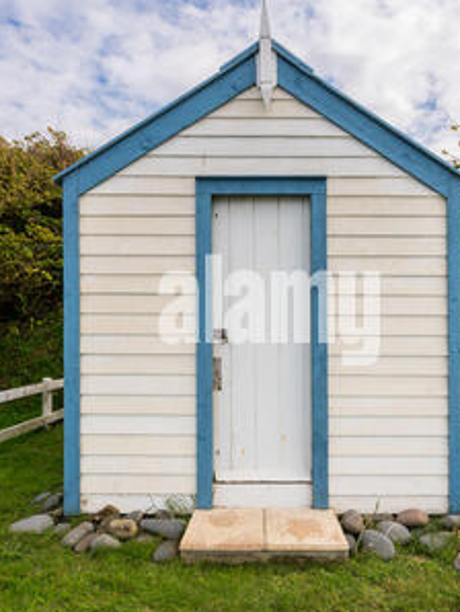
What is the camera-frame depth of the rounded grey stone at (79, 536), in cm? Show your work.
Opposite edges: (63, 546), (92, 522)
Actual size parallel to the image plane ~ 26.3 cm
Size in the image = sqrt((92 - 63)**2 + (546 - 522)**2) = 38 px
Focal length ~ 420 px
Depth = focal length * actual size / size in the image = 420 * 26.3 / 38 = 290.7 cm
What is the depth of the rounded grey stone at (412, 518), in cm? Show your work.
Opposite edges: (396, 521), (428, 515)
Actual size parallel to the image plane ~ 24.4 cm
Size in the image = sqrt((428 - 396)**2 + (521 - 515)**2) = 33 px
Depth = focal length * actual size / size in the image = 420 * 24.4 / 33 = 310.5 cm
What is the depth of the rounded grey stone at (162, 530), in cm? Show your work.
Opposite edges: (140, 528), (185, 528)
Actual size parallel to the image plane ~ 32.2 cm
Size in the image = 185 - 140 = 45 px
Depth = focal length * actual size / size in the image = 420 * 32.2 / 45 = 300.5 cm
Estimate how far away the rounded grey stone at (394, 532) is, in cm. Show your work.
Opposite edges: (382, 521), (408, 542)
Actual size parallel to the image plane ~ 24.2 cm
Size in the image = sqrt((408 - 382)**2 + (542 - 521)**2) = 33 px
Depth = focal length * actual size / size in the image = 420 * 24.2 / 33 = 308.0 cm
